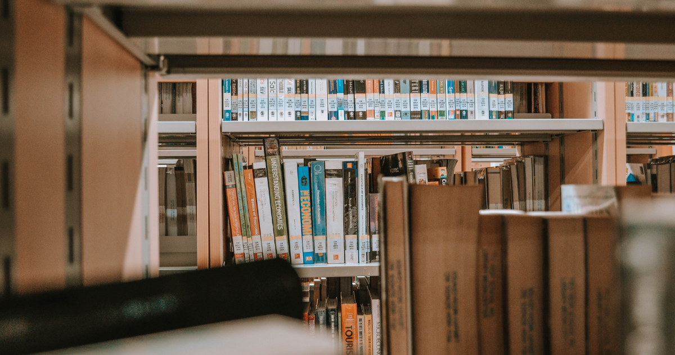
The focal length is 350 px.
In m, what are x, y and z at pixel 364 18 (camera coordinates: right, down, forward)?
(0.03, -0.20, 0.43)

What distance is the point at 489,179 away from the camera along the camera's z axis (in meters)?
1.42

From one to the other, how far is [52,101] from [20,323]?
0.67 feet

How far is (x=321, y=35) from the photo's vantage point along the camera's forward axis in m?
0.43

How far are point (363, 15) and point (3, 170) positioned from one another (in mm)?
392

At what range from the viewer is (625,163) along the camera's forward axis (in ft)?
3.90

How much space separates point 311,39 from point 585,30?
35 cm

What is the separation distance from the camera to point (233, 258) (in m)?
1.22

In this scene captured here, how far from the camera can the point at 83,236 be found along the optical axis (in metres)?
0.38

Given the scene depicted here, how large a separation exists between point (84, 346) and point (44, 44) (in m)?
0.28

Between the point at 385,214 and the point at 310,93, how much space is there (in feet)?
3.04

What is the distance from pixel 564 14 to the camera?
43 cm

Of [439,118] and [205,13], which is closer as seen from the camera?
[205,13]

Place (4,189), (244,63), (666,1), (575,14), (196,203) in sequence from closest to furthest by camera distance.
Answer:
(4,189) < (666,1) < (575,14) < (244,63) < (196,203)

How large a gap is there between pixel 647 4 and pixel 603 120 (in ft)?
3.23

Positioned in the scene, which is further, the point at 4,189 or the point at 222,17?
the point at 222,17

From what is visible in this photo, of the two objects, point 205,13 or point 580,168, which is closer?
point 205,13

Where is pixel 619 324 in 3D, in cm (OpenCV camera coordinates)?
(24, 13, 30)

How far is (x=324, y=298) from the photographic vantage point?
144 cm

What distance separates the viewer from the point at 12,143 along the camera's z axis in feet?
0.98

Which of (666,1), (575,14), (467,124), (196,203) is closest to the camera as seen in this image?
(666,1)

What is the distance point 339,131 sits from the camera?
117 centimetres

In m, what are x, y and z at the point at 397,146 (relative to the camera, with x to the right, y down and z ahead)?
(0.32, -0.16, 1.82)
